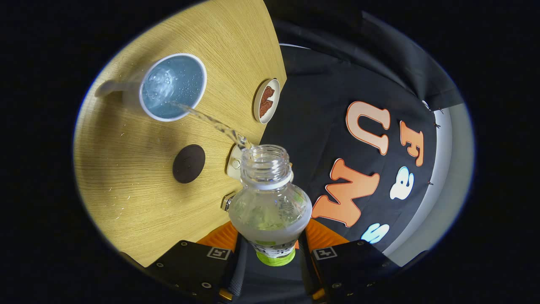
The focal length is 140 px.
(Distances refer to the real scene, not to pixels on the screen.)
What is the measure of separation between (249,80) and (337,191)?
659mm

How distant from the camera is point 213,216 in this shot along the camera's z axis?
0.489 meters

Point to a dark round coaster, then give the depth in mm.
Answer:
[188, 163], 277 mm

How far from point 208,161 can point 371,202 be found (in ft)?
2.640

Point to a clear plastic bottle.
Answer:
(270,207)

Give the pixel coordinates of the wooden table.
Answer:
[139,202]

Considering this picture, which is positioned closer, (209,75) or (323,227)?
(323,227)

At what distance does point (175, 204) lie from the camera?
0.258 metres

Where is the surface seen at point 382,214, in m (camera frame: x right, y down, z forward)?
(0.657, 0.397, 0.570)

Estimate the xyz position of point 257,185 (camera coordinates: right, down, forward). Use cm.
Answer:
(-1.0, 1.9, 8.3)

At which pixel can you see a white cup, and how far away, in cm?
(174,86), 13.3 cm

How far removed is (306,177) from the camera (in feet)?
2.125

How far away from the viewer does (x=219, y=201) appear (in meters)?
0.494

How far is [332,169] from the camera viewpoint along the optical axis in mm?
632

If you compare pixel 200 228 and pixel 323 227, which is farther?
pixel 200 228

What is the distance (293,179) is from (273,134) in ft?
0.907

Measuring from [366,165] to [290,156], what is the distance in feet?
1.359

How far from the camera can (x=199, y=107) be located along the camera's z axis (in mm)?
247

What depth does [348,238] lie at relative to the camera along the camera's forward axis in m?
0.591

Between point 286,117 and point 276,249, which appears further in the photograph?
point 286,117

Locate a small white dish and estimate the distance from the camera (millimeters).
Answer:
(266,101), 518 millimeters

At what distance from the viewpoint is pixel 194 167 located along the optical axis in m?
0.299
